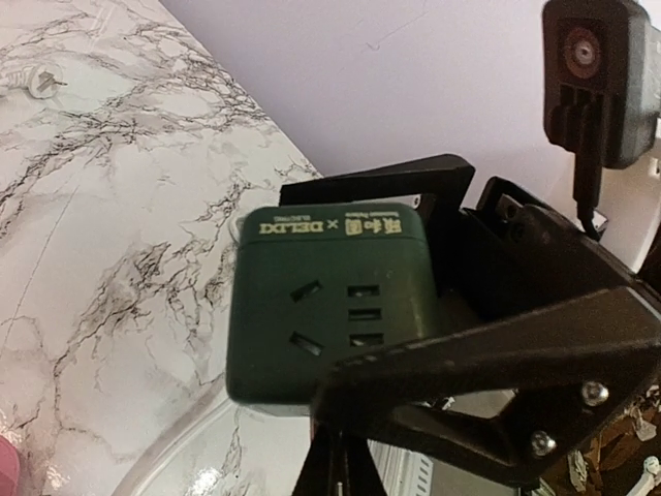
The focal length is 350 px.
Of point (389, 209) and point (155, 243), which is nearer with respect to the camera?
point (389, 209)

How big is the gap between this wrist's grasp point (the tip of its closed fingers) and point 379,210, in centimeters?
6.7

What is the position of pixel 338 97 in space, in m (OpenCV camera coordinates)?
(0.002, -0.234, 0.485)

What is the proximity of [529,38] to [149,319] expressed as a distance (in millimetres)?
553

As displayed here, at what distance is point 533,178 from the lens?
47.4cm

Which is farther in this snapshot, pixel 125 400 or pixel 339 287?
pixel 125 400

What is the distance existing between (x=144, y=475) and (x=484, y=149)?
1.774 ft

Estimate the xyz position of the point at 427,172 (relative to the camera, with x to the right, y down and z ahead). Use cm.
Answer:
(3.6, -3.3, 13.3)

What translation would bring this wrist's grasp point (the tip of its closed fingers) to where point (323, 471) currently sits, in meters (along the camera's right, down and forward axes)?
(-0.004, -0.005, -0.026)

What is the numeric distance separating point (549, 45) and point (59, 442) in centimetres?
27.9

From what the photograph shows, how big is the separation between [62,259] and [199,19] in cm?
48.3

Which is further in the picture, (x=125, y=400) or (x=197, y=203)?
(x=197, y=203)

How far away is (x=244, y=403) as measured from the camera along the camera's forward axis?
0.078 meters

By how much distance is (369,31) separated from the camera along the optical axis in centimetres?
42.7

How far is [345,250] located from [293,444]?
213 millimetres

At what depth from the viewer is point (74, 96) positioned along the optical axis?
23.3 cm

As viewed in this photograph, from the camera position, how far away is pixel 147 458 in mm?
160

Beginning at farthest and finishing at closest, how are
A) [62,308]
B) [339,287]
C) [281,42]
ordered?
[281,42] → [62,308] → [339,287]

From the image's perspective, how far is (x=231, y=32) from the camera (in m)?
0.462

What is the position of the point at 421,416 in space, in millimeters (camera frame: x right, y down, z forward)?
(20, 37, 73)

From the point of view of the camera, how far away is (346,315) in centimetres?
8.3

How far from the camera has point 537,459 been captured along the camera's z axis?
0.071m

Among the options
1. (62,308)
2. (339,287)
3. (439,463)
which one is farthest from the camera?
(439,463)

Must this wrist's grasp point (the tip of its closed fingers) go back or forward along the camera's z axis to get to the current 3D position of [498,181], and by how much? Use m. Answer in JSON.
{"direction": "forward", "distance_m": 0.053}

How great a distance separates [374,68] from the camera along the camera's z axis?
1.485 feet

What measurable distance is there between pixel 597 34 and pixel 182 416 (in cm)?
27.1

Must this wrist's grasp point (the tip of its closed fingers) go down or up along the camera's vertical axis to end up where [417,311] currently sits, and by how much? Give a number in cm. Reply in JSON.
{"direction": "up", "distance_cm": 3.9}
